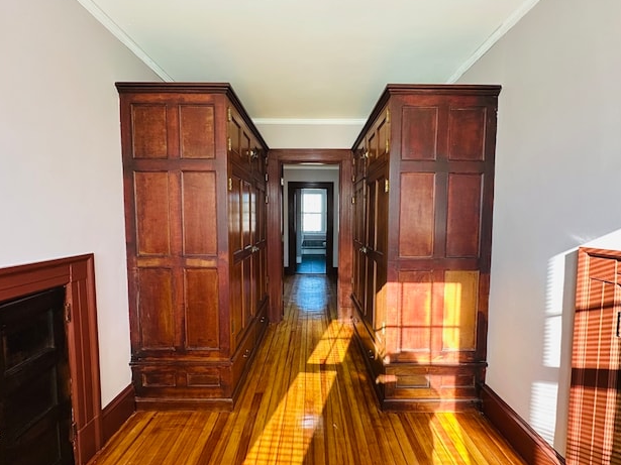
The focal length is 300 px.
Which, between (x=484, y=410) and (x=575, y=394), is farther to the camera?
(x=484, y=410)

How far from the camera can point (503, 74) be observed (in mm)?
2013

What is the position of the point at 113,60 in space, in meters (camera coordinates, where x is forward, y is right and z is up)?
(2.02, -1.31, 1.15)

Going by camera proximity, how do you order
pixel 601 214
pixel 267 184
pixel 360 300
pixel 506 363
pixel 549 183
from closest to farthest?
pixel 601 214 < pixel 549 183 < pixel 506 363 < pixel 360 300 < pixel 267 184

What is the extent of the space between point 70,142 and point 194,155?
67cm

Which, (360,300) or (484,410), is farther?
(360,300)

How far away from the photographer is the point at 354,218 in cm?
383

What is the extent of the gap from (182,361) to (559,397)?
91.6 inches

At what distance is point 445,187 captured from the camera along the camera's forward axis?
82.6 inches

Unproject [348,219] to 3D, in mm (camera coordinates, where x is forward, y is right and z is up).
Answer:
(4017, 515, 174)

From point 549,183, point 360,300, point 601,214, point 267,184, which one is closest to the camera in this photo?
point 601,214

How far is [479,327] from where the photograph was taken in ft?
7.11

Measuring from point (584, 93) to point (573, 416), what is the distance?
1.54 metres

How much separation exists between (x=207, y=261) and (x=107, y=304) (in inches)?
26.4

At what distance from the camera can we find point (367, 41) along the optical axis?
7.10ft

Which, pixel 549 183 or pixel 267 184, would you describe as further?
pixel 267 184

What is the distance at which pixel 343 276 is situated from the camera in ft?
13.6

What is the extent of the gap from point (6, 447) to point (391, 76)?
341cm

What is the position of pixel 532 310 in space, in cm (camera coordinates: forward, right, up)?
(174, 130, -45)

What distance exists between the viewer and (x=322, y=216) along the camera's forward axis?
1059 centimetres

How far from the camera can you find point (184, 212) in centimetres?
211

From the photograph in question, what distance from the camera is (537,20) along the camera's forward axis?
1.70 meters

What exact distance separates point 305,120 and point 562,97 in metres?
2.82
